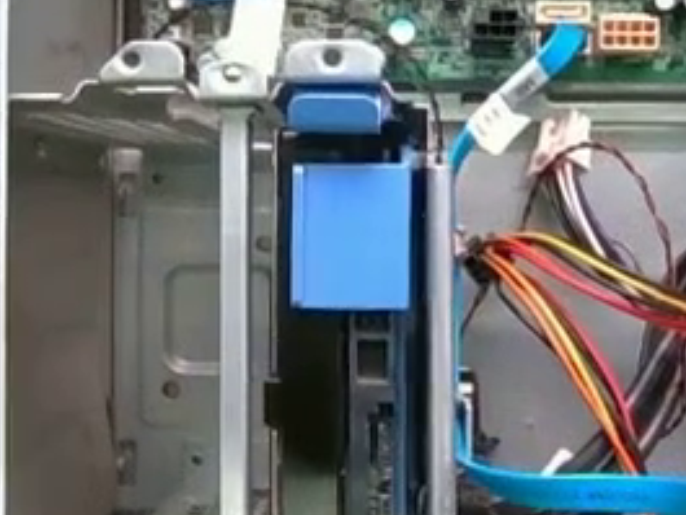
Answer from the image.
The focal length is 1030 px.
pixel <14, 412> depth from viewpoint ... 0.25 m
pixel <658, 128> distance from lens ... 0.33 m
true distance pixel <14, 412> to pixel <542, 420> ... 0.17 m
depth reading for pixel <203, 86> ... 0.18 m
depth at pixel <599, 91> ... 0.33 m
deeper object, pixel <495, 73> vs pixel <402, 355> ... Pixel <495, 73>
distance camera to pixel <542, 420> ... 0.34 m
